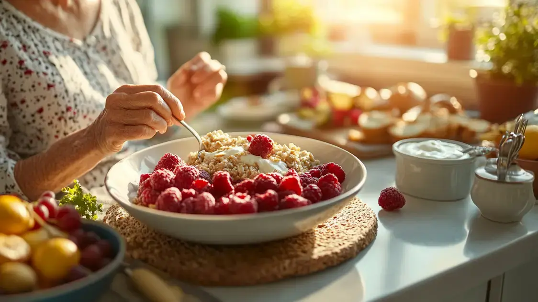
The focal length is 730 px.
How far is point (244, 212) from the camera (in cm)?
67.7
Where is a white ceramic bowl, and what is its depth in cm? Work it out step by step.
Location: (234, 223)
Edge pixels: (113, 197), (359, 190)
Span in pixels = √((359 - 113)² + (197 - 190)²) = 246 px
True span ≈ 23.5 cm
Depth = focal length · true span / span in pixels = 730 · 23.5 / 246 = 69.7 cm
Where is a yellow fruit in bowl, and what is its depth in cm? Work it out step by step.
Location: (55, 258)
Edge pixels: (34, 268), (77, 247)
Span in pixels = √((77 - 34)² + (268 - 247)²) = 48 px
True span ≈ 4.0 cm
Depth = focal length · true span / span in pixels = 730 · 4.0 / 48 = 60.8 cm
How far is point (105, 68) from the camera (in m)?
1.11
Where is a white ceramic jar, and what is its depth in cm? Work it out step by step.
Location: (433, 168)
Edge pixels: (396, 159), (472, 178)
Span in pixels = √((472 - 396)² + (178 - 159)²) = 78 px
True span ≈ 9.6 cm
Depth = focal length · true span / span in pixels = 730 · 9.6 / 78 = 89.8 cm
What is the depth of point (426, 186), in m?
0.90
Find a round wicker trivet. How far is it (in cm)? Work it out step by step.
Location: (250, 257)
Edge pixels: (127, 254), (373, 239)
Span in pixels = √((373 - 127)² + (254 - 239)²) = 246 px
True span ≈ 24.3 cm
Depth = focal length · true span / span in pixels = 730 · 24.3 / 246 = 72.1 cm
